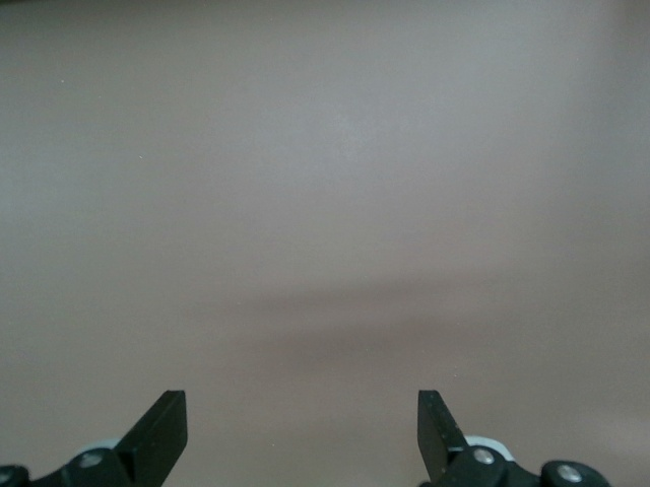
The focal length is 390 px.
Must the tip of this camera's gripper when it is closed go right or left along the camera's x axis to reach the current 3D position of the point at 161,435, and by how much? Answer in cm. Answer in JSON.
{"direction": "left", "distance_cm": 4.5}

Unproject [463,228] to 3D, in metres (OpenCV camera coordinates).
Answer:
(0.213, -0.030, 0.617)

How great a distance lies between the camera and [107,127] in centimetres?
62.8

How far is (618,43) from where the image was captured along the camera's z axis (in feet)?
1.859

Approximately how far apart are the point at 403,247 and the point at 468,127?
207mm

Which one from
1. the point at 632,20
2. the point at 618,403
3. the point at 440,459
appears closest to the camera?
the point at 440,459

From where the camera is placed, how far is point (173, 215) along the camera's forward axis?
642 millimetres

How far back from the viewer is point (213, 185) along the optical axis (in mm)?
631

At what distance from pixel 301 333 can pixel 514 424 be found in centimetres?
39.0

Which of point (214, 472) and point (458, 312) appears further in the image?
point (214, 472)

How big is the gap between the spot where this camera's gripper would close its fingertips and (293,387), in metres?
0.538

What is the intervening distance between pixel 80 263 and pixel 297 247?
372mm

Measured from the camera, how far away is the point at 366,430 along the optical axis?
67.3 centimetres

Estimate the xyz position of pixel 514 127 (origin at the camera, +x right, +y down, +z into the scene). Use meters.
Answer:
(0.282, -0.183, 0.591)

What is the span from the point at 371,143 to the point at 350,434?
0.490 m

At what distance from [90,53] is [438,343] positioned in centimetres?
72.3

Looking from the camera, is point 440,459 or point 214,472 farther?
point 214,472

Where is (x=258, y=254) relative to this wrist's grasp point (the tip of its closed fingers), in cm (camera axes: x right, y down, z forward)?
(-10.3, -5.2, 47.8)

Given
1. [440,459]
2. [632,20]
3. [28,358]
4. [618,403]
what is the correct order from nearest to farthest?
[440,459] → [632,20] → [618,403] → [28,358]

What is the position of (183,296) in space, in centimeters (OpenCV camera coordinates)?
(-24.4, 8.2, 66.1)

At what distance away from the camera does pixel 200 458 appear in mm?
699

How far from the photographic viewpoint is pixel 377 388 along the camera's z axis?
0.662 meters

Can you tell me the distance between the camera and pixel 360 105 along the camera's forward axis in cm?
60.0

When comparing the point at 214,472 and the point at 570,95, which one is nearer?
the point at 570,95

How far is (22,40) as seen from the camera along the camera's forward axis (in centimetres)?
61.7

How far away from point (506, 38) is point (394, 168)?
248 mm

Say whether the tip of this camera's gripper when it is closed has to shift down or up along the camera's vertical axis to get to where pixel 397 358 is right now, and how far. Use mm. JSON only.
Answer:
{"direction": "down", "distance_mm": 122}
